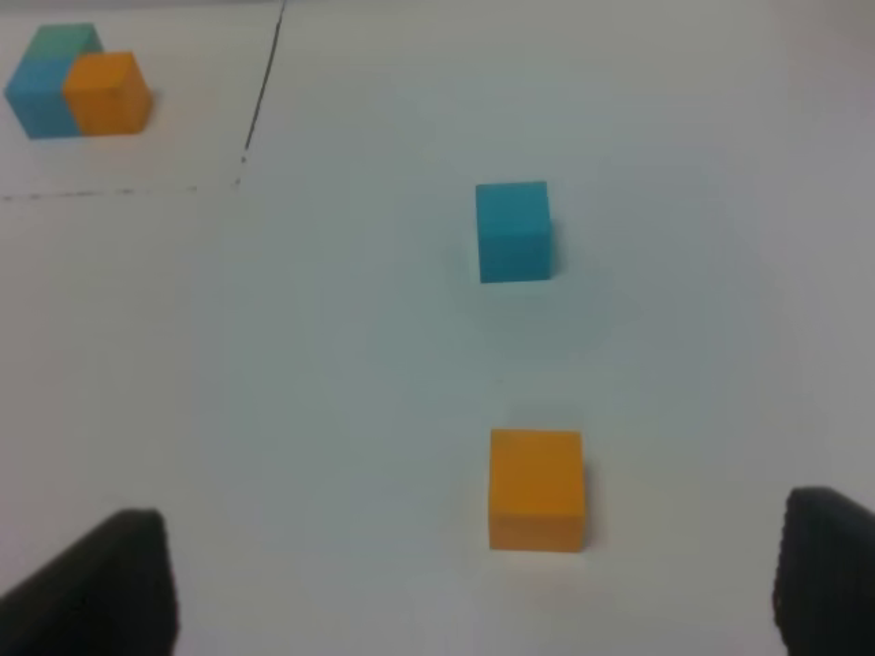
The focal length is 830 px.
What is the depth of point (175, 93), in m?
0.588
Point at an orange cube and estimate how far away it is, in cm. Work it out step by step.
Pixel: (536, 489)
Opposite edges: (537, 431), (537, 551)
Size in the image = 551 - 431 = 120 px
Physical size ≈ 5.2 cm
Distance from the camera = focal length · physical size / size in the image = 830 · 5.2 / 120 = 36.0 cm
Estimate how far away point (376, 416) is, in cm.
41.5
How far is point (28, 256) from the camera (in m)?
0.488
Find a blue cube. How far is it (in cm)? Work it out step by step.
Pixel: (513, 230)
Opposite edges: (513, 184), (517, 281)
Size in the image = √((517 - 513)² + (281 - 184)²) = 97 px
Physical size ≈ 5.4 cm
Distance from the camera = focal length · physical size / size in the image = 830 · 5.4 / 97 = 46.2 cm
